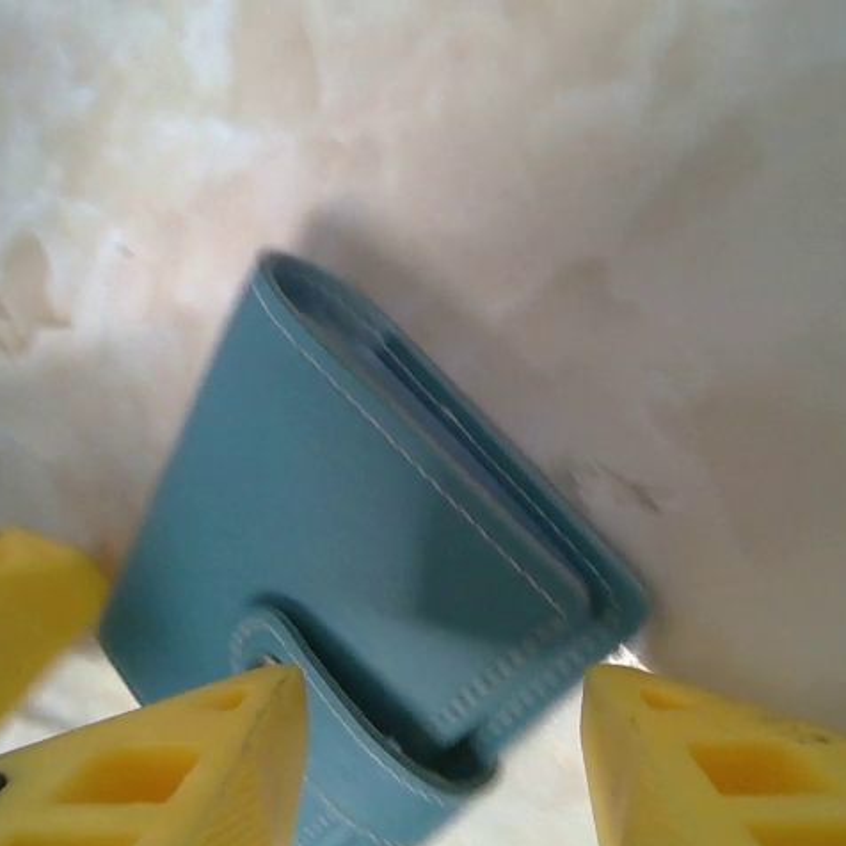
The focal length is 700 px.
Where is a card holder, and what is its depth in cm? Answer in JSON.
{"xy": [354, 516], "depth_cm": 10.2}
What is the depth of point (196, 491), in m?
0.12
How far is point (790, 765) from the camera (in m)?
0.07
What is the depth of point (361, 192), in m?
0.11
